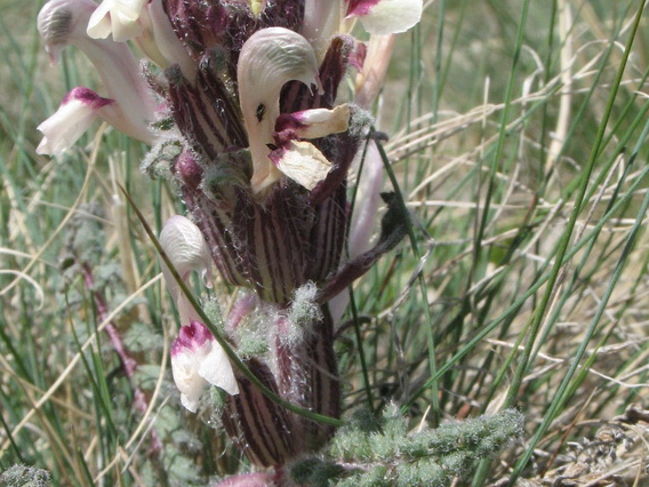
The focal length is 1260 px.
Quick question, how long is the white flower @ (266, 116) in millimetres? A rough figure will do. Say it as you would aloud.

twenty-three millimetres

How wide must the gripper open to fit around the white flower @ (266, 116) in millimetres? A rough figure will do. Say it as you would aloud.

fourteen millimetres

How far is the white flower @ (266, 116) to the pedicularis karatavica specimen @ (245, 153) in millimetres? A rough figure will do. Say it as you would aloud.

seven millimetres

